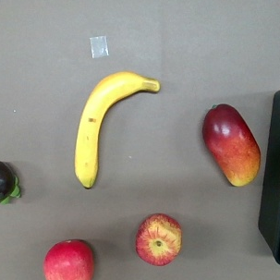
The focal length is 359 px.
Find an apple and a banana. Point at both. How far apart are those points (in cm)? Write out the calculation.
Apple: pixel (160, 238), depth ~ 50.7 cm
Banana: pixel (95, 121), depth ~ 51.4 cm
Difference across the image ~ 19.0 cm
Depth difference = 51.4 - 50.7 = 0.7 cm
Distance = sqrt(difference across the image**2 + depth difference**2) = sqrt(19.0**2 + 0.7**2) = 19.0 cm
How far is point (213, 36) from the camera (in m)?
0.516
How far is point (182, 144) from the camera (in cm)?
54.6
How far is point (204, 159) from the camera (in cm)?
54.7
